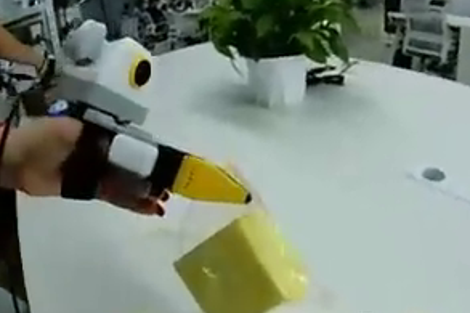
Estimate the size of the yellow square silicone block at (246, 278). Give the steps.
True span ≈ 6.4 cm
Edge pixels: (216, 232), (267, 310)
Span in the image = √((267 − 216)² + (310 − 232)²) = 93 px
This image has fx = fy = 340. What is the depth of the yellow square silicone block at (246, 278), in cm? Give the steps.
Depth = focal length × true span ÷ span in the image = 340 × 6.4 ÷ 93 = 23.4 cm
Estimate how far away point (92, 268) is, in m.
0.393
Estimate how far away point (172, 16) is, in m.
5.443
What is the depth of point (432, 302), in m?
0.318
